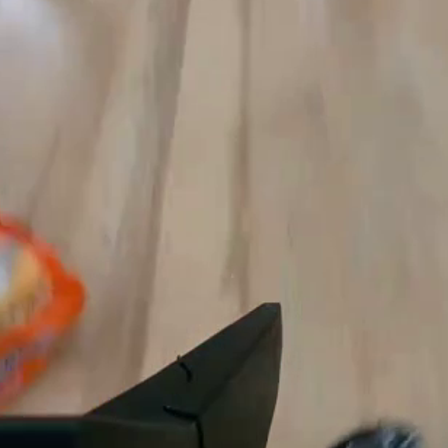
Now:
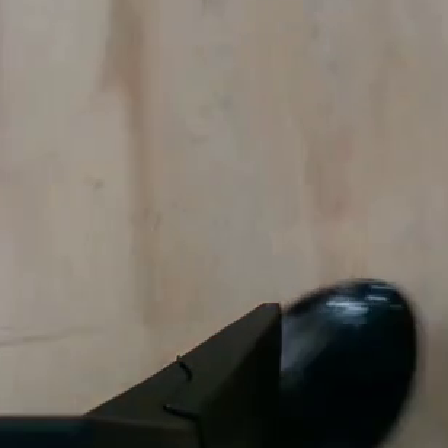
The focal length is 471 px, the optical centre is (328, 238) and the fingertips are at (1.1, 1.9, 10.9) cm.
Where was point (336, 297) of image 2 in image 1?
[372, 436]
